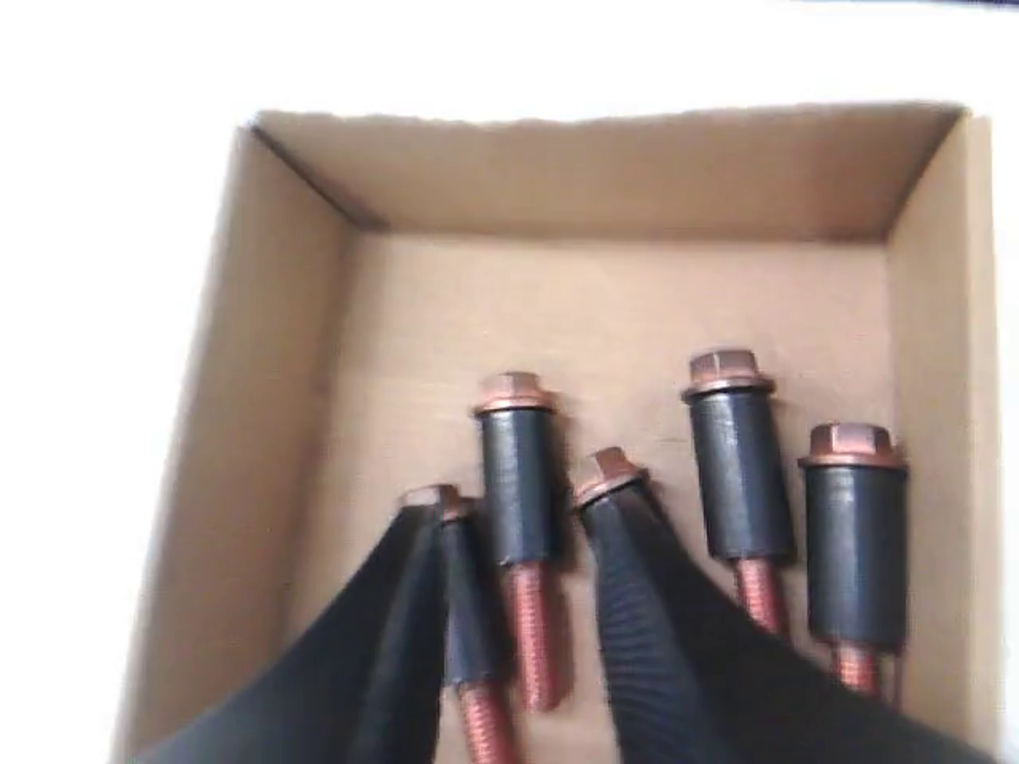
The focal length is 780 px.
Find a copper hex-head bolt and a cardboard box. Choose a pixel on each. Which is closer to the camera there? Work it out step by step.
Copper hex-head bolt: pixel (515, 414), depth ≈ 17.0 cm
Cardboard box: pixel (405, 258), depth ≈ 20.4 cm
Depths: 17.0 < 20.4
Answer: copper hex-head bolt
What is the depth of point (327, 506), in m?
0.19
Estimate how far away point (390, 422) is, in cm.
19.4
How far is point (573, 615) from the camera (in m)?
0.17
